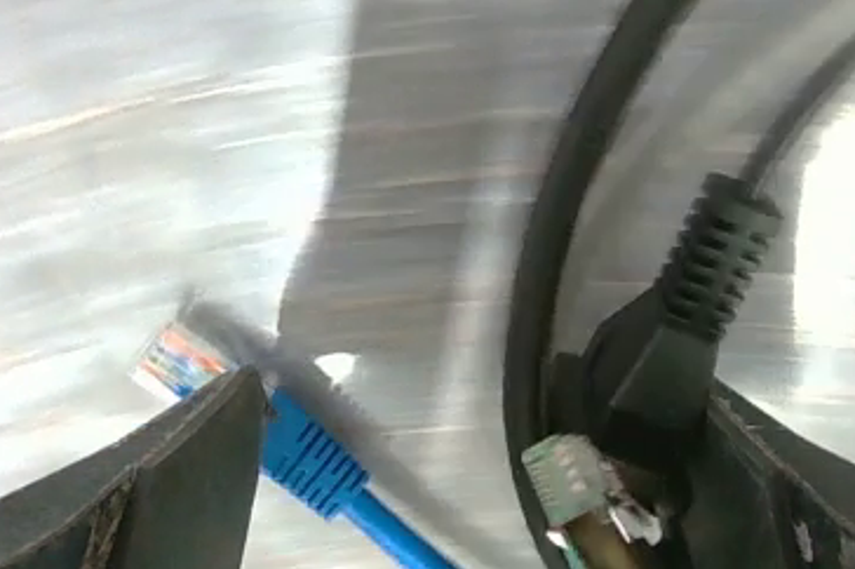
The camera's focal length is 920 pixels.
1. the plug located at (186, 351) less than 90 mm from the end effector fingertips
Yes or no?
Yes.
